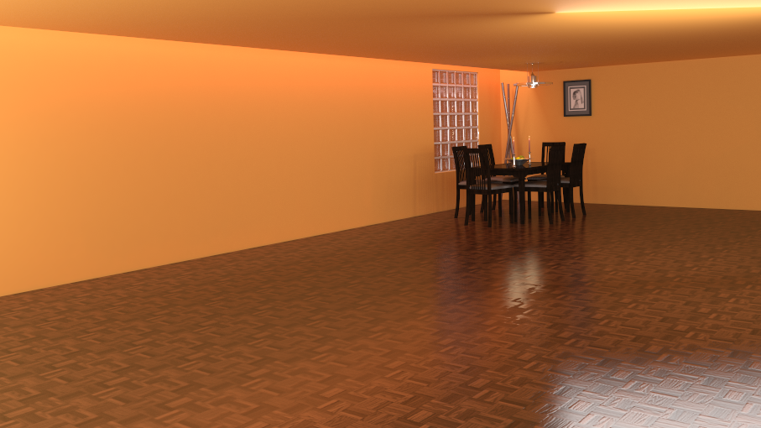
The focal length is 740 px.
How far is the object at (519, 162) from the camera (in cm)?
823.1
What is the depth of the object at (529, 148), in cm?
844.2
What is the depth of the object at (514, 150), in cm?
797.2
